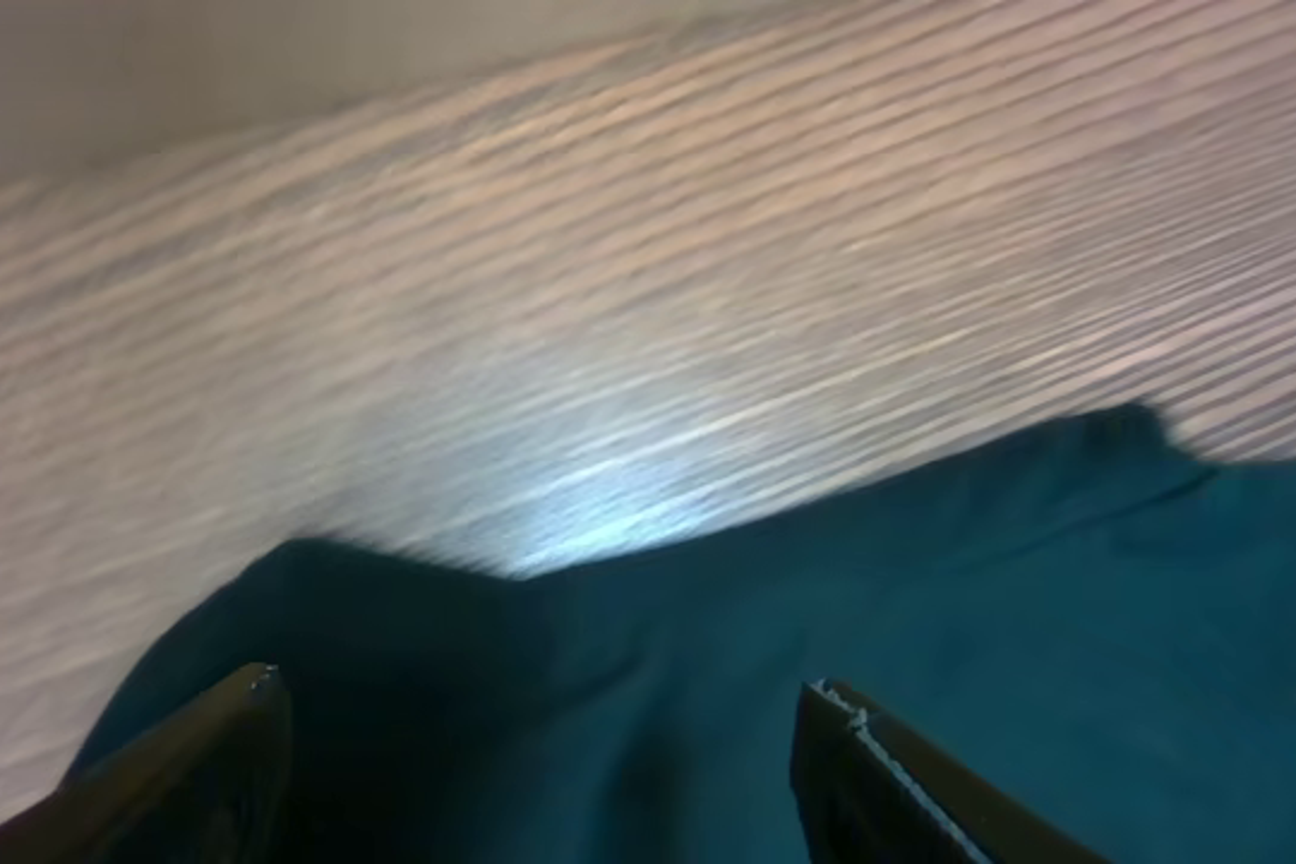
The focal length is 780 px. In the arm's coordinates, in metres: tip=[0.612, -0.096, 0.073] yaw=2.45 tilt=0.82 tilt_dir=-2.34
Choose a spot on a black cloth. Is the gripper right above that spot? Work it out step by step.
Black cloth: pixel (1050, 589)
Going straight down, the gripper lands at: (514, 716)
Offset right in the picture ≈ 0.123 m
Offset up in the picture ≈ 0.028 m
Picture right, in the arm's axes = (cos(yaw), sin(yaw)) = (cos(2.45), sin(2.45)) = (-0.770, 0.638)
Picture up, in the arm's axes = (-sin(yaw), cos(yaw)) = (-0.638, -0.770)
Move = offset right × picture right + offset up × picture up = 0.123 × (-0.770, 0.638) + 0.028 × (-0.638, -0.770) = (-0.113, 0.057) m
Goal = tip + move = (0.612, -0.096) + (-0.113, 0.057) = (0.499, -0.039) m
Distance to move = √((-0.113)² + 0.057²) = 0.127 m
Lined up (within 0.02 m)? 0.127 ≥ 0.02, so no
